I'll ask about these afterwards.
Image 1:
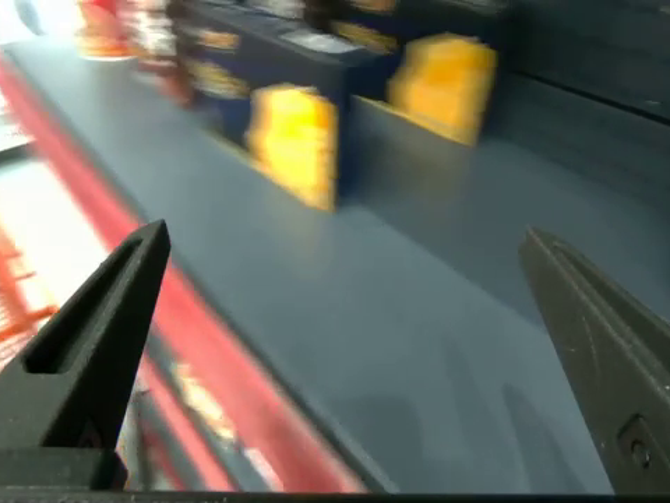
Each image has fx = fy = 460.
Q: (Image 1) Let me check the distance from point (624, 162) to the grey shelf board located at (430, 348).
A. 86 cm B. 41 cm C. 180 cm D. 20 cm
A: D. 20 cm
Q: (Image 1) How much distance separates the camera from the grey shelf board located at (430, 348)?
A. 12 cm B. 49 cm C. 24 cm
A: C. 24 cm
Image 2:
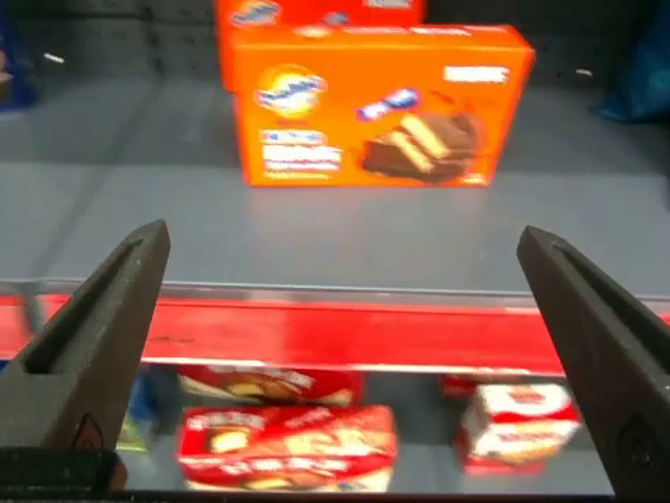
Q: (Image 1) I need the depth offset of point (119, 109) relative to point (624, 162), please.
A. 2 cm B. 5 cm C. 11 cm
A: C. 11 cm
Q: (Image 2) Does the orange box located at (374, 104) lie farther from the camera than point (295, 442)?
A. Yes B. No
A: B. No
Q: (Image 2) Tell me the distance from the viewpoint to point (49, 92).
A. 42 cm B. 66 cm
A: A. 42 cm
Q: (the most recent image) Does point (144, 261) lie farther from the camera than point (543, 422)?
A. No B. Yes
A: A. No
